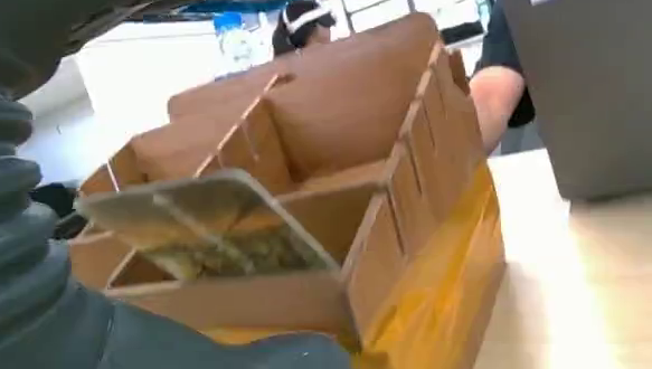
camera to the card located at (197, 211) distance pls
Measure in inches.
About 4.6 inches from the camera.

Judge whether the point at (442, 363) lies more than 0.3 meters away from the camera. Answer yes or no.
No.

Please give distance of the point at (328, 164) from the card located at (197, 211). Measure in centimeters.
Roughly 14.8 centimeters.

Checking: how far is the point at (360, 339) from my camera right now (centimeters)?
It's roughly 11.7 centimeters from the lens.

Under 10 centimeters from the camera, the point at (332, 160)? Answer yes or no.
No.

